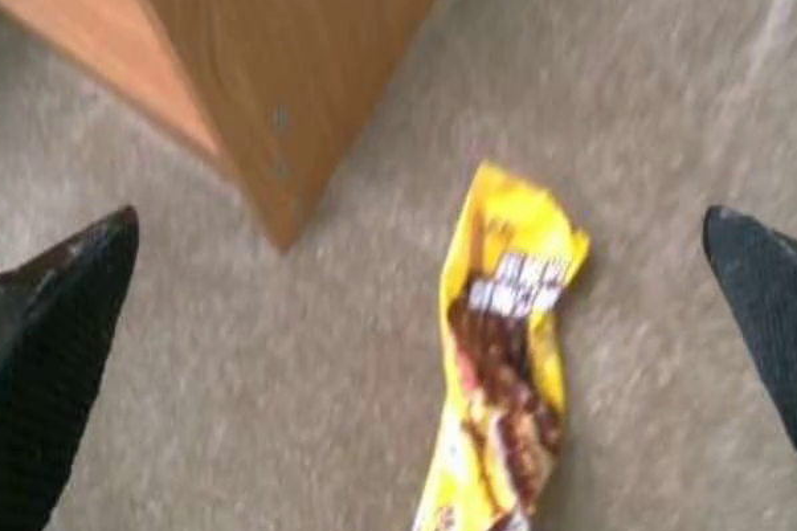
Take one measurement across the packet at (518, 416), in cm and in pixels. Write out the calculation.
Actual size ≈ 5.4 cm
Edges: (443, 403), (563, 424)
Size in pixels = √((563 - 443)² + (424 - 403)²) = 122 px
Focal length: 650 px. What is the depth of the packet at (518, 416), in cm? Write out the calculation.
Distance = focal length · actual size / size in pixels = 650 · 5.4 / 122 = 28.8 cm
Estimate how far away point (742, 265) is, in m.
0.106
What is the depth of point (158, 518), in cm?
33.6
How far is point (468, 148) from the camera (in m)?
0.371
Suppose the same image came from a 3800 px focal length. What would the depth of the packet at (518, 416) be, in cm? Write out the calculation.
Distance = focal length · actual size / size in pixels = 3800 · 5.4 / 122 = 168.2 cm
